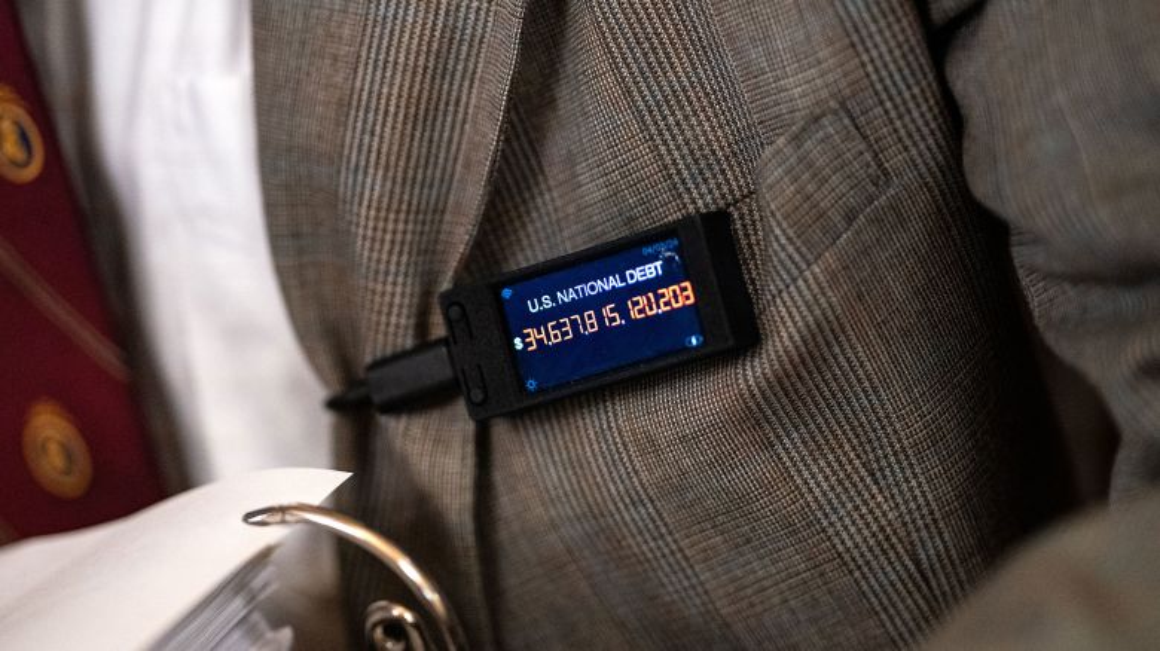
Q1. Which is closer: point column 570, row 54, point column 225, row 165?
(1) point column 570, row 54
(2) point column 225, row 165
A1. 1

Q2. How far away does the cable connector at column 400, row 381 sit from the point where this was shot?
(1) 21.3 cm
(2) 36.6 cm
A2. 2

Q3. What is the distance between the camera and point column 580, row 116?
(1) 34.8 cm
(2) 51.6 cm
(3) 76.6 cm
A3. 1

